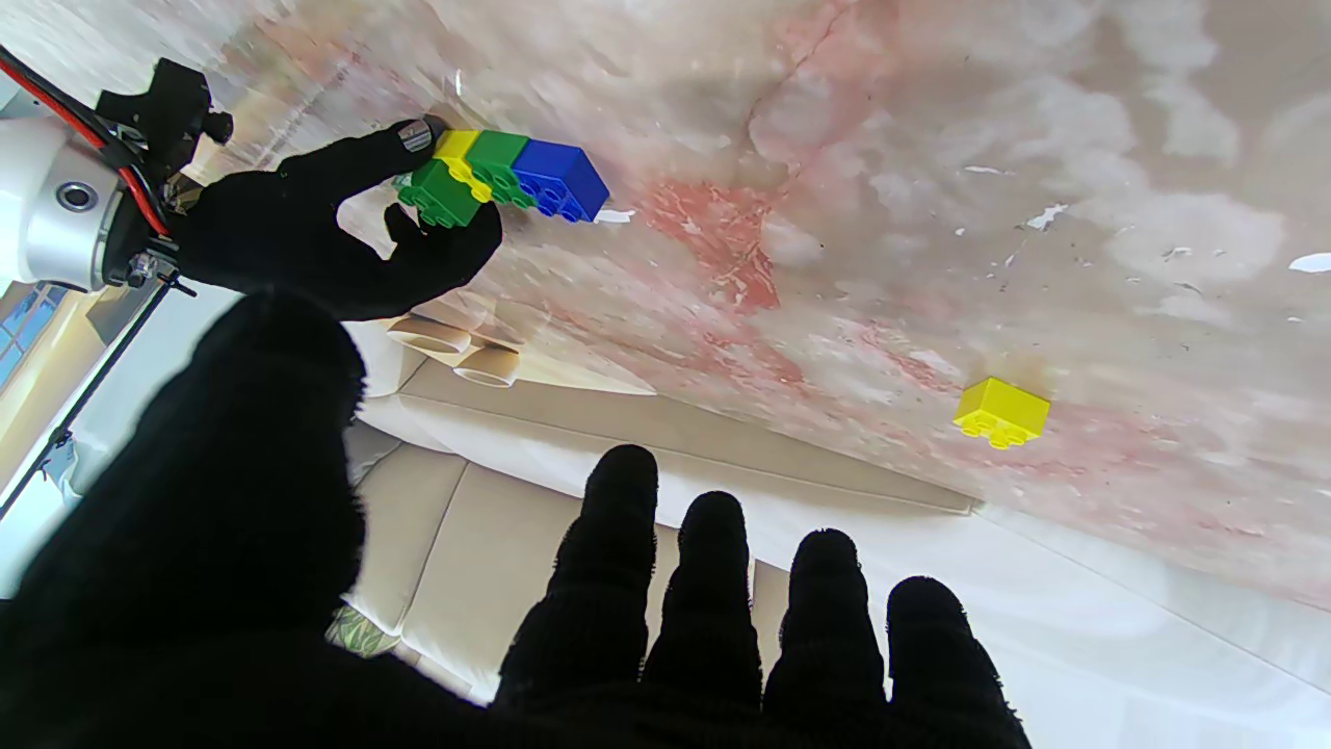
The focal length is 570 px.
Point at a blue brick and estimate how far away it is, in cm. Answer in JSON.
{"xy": [552, 168], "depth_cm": 25.6}
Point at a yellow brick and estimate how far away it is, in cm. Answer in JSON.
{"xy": [1000, 412], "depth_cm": 28.0}
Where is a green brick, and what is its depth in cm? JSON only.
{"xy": [496, 149], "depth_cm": 27.1}
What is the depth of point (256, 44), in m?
0.29
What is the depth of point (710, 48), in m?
0.17
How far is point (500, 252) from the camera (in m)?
0.43
